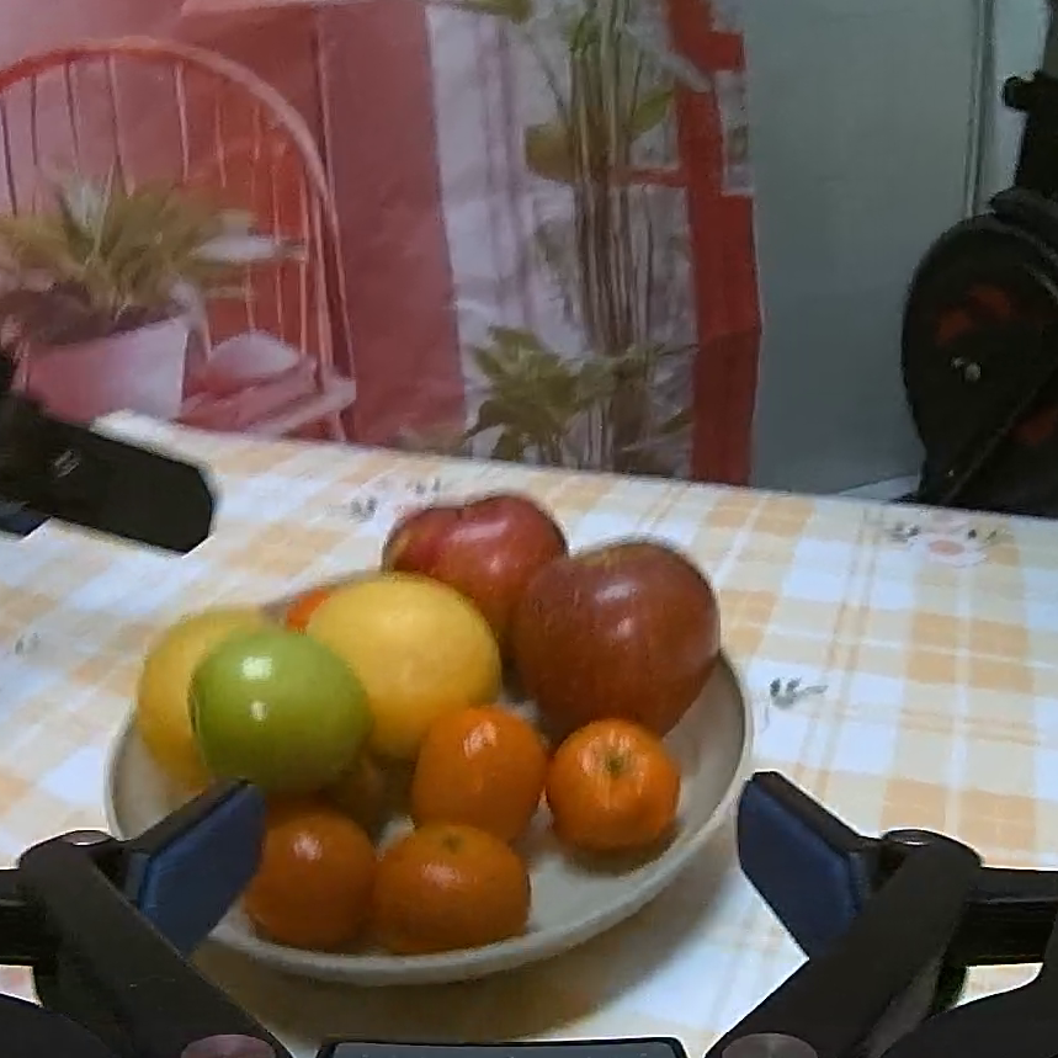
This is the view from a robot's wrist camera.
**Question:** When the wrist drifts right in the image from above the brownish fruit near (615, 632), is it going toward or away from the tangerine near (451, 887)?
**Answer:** away from

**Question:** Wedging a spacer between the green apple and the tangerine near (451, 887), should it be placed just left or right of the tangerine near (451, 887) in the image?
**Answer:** left

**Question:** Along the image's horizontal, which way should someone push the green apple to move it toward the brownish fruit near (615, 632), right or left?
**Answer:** right

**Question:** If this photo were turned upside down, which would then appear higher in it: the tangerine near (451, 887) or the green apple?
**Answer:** the tangerine

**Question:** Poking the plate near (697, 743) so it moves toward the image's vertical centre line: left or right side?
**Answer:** right

